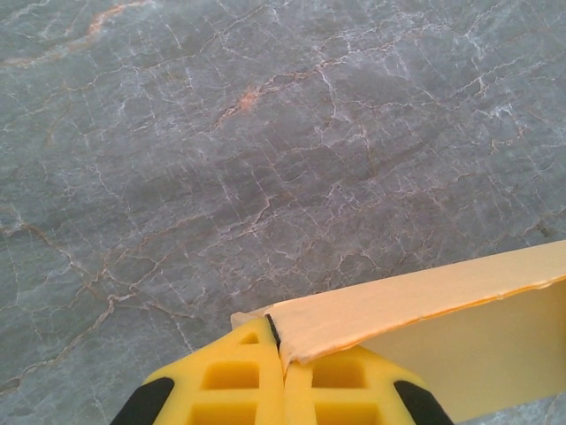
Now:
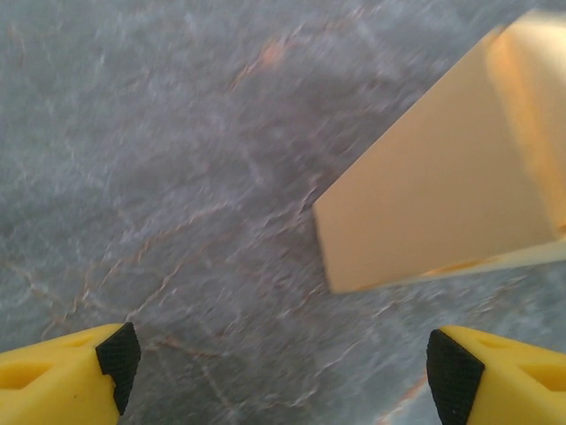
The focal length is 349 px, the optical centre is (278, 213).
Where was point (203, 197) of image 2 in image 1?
[187, 209]
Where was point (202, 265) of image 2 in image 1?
[182, 256]
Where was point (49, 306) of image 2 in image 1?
[81, 276]
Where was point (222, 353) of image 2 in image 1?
[190, 315]
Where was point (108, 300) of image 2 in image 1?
[118, 275]
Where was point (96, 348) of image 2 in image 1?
on the gripper
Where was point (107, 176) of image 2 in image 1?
[122, 191]
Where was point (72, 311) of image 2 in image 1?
[95, 280]
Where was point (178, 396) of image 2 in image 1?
[159, 339]
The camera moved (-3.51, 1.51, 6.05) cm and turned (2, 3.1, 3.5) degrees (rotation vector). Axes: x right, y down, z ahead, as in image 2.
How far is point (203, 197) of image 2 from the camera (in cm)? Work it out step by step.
Match in image 1: (187, 209)
Lens distortion: small
Corrected for the turn = (187, 209) rotated by (-2, -3.1, -3.5) degrees = (167, 227)
Parallax in x = 167 − 203 = -36 px
Pixels from centre = 167 − 278 = -111 px
Depth = (focal length × move right − pixels from centre × move ahead) / parallax = (349 × (-3.51) − (-111) × 6.05) / (-36) = (-1224.99 − (-671.55)) / (-36) = -553.44 / (-36) = 15.4 cm
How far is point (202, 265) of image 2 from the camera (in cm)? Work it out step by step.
Match in image 1: (182, 256)
Lens distortion: small
Corrected for the turn = (182, 256) rotated by (-2, -3.1, -3.5) degrees = (164, 276)
Parallax in x = 164 − 202 = -38 px
Pixels from centre = 164 − 278 = -114 px
Depth = (focal length × move right − pixels from centre × move ahead) / parallax = (349 × (-3.51) − (-114) × 6.05) / (-38) = (-1224.99 − (-689.7)) / (-38) = -535.29 / (-38) = 14.1 cm
